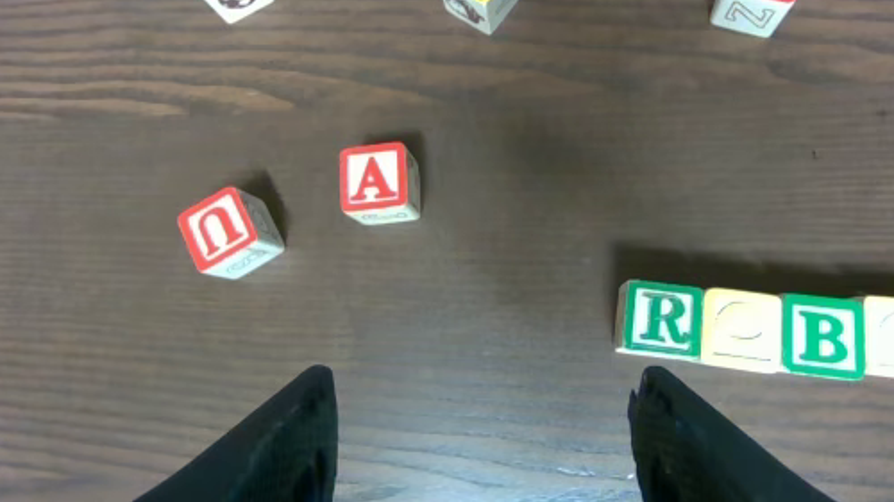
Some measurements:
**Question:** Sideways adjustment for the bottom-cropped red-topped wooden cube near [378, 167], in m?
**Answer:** The sideways correction needed to align the end effector with the bottom-cropped red-topped wooden cube near [378, 167] is 0.045 m to the left.

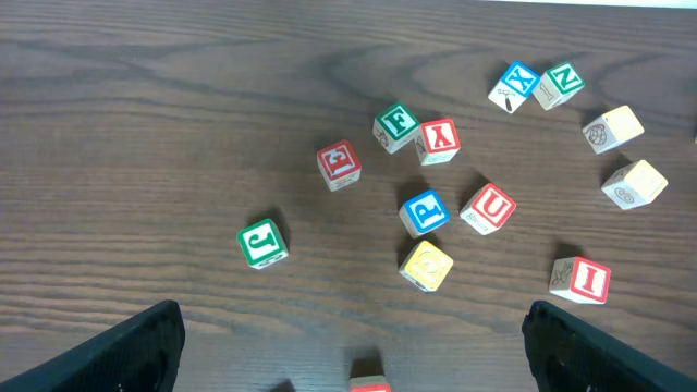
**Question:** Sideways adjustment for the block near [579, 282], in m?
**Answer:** The sideways correction needed to align the end effector with the block near [579, 282] is 0.186 m to the right.

